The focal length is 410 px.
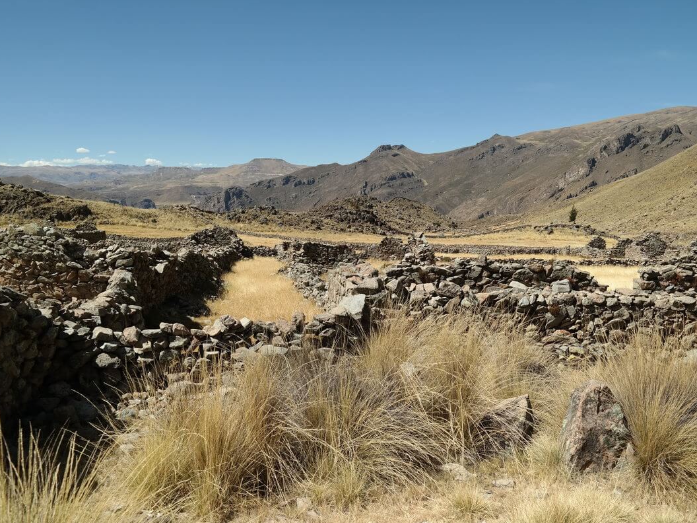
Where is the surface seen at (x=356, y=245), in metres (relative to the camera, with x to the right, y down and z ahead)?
(0.73, -1.36, 36.26)

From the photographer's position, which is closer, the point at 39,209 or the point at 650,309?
the point at 650,309

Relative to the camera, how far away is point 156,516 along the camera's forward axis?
2.66m

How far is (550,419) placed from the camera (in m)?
4.16

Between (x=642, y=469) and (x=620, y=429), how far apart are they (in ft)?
1.05

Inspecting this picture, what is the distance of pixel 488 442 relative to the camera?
4.05 meters

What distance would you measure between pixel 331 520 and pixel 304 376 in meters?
1.45

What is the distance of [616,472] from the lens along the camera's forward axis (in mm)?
3424

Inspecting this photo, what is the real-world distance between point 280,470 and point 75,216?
60.9 meters

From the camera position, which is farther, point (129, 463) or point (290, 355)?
point (290, 355)

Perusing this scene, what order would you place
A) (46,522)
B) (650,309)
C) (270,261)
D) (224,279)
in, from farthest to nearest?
(270,261), (224,279), (650,309), (46,522)

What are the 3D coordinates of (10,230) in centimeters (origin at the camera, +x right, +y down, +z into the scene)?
(-820, -74, 976)

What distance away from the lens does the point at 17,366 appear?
170 inches

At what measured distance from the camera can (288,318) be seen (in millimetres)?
10950

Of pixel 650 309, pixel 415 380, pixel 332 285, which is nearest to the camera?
pixel 415 380

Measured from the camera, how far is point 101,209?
58.9m

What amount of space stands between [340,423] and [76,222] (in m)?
58.1

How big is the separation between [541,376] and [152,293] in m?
10.1

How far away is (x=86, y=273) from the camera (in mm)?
9747

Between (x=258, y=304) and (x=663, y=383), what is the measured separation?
37.5ft

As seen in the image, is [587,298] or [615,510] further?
[587,298]

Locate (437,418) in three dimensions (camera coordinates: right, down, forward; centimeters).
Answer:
(89, 158, 408)

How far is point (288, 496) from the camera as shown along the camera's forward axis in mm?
3273
